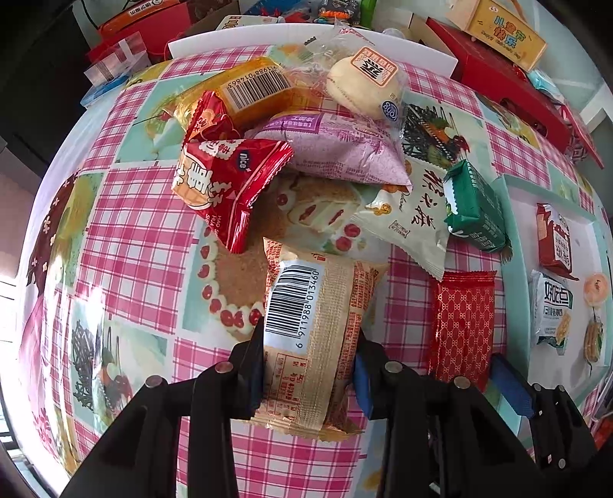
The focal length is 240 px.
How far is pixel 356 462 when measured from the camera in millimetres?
110

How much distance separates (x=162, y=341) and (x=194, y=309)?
0.111 ft

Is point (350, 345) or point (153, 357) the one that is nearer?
point (350, 345)

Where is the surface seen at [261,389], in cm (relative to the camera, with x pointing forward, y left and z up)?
(8.6, 1.8, -5.1)

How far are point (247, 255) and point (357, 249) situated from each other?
0.067 meters

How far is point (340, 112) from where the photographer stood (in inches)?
6.38

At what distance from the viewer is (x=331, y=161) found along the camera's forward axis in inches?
5.10

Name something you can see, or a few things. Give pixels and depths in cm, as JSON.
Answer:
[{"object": "white packet", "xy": [414, 214], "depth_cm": 13.0}, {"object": "white bun", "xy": [364, 88], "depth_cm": 12.8}, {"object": "beige barcode snack packet", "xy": [314, 329], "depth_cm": 9.2}, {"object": "purple packet", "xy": [337, 149], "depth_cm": 12.2}, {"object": "orange packet", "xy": [249, 91], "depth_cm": 12.5}]

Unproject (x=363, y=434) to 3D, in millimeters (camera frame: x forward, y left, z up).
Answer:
(116, -36, -106)

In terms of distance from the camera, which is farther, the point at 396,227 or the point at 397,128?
the point at 397,128

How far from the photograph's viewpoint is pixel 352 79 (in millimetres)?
126

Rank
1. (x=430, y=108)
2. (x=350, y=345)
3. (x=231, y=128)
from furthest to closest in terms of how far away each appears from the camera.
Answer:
(x=430, y=108) > (x=231, y=128) > (x=350, y=345)

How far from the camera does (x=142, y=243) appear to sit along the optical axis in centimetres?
14.1

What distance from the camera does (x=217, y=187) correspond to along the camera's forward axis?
4.24 inches

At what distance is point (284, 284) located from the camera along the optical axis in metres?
0.101

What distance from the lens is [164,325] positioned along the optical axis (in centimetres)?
12.9

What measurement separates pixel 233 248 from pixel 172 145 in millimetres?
120

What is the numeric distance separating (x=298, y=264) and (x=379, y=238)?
56 mm
